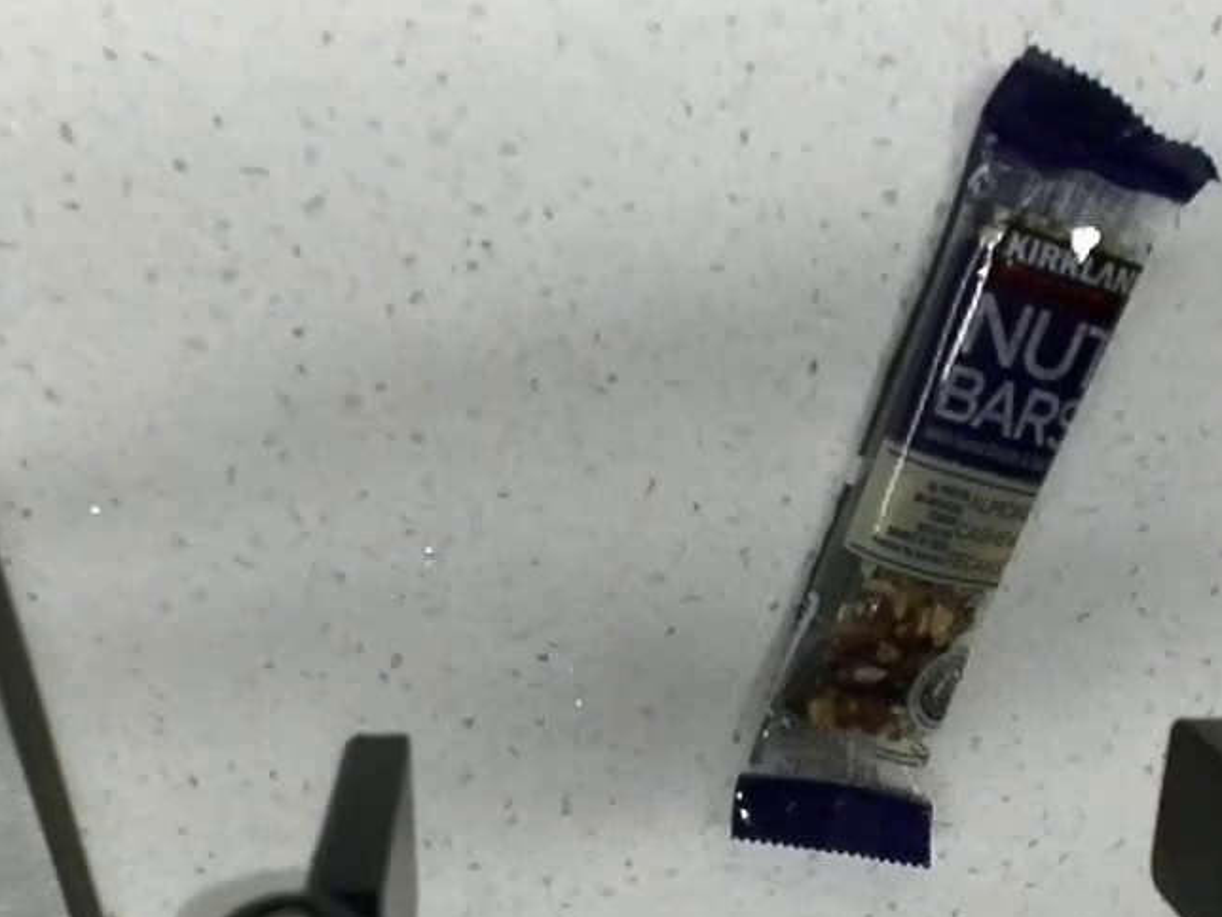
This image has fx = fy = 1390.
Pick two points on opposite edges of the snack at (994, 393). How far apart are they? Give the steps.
Actual size ≈ 16.4 cm
Opposite edges: (806, 845), (1117, 99)
Apparent size = sqrt((1117 - 806)^2 + (845 - 99)^2) = 808 px
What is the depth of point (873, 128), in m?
0.26
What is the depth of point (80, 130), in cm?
24.6
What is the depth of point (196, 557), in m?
0.28
